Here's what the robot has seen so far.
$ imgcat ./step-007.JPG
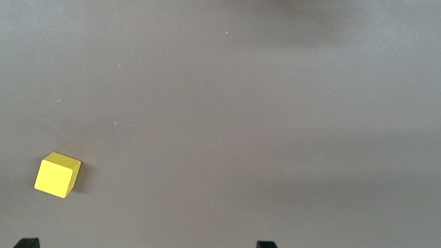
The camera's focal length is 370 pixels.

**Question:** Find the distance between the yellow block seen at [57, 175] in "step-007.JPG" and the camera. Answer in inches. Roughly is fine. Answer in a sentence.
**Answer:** The picture puts the yellow block seen at [57, 175] in "step-007.JPG" at a depth of 22 inches.

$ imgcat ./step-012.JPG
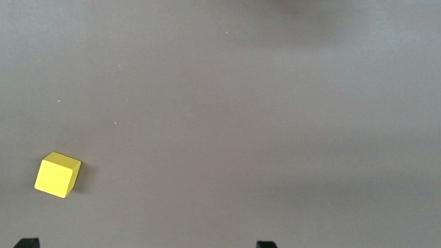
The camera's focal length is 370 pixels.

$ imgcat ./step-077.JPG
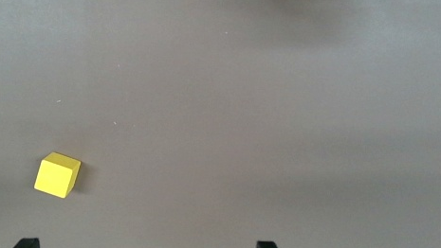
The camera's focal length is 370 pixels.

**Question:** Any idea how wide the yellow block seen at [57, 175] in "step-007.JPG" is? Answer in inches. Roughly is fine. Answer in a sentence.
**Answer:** The yellow block seen at [57, 175] in "step-007.JPG" is approximately 2 inches in width.

